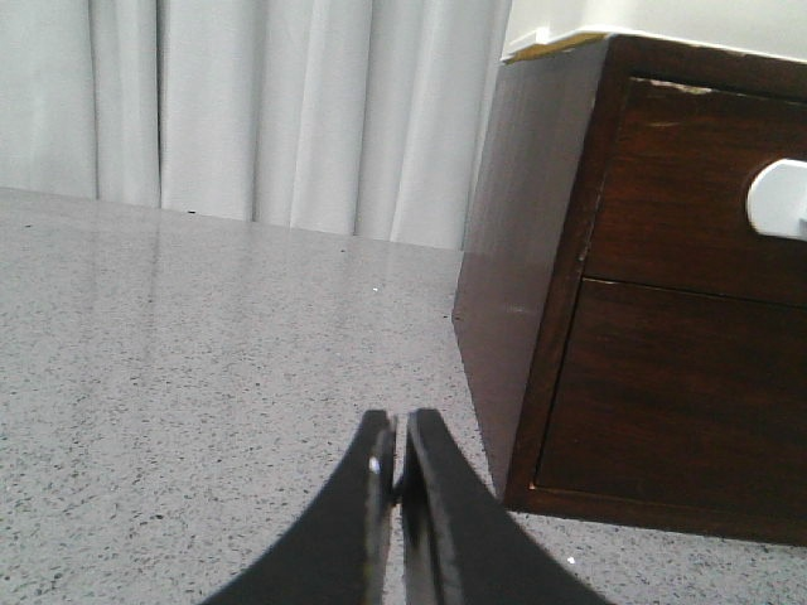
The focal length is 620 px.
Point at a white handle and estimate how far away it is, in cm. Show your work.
Location: (777, 194)
Opposite edges: (776, 161), (776, 236)
Size in the image = 236 − 161 = 75 px
Real size ≈ 2.9 cm
Distance = focal length × real size ÷ size in the image = 620 × 2.9 ÷ 75 = 24.0 cm
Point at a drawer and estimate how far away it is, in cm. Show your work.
Location: (694, 145)
Opposite edges: (694, 290), (722, 91)
Size in the image = √((722 − 694)² + (290 − 91)²) = 201 px
Real size ≈ 7.7 cm
Distance = focal length × real size ÷ size in the image = 620 × 7.7 ÷ 201 = 23.8 cm
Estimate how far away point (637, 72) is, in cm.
23.4
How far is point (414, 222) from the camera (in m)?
0.75
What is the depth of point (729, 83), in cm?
23.6
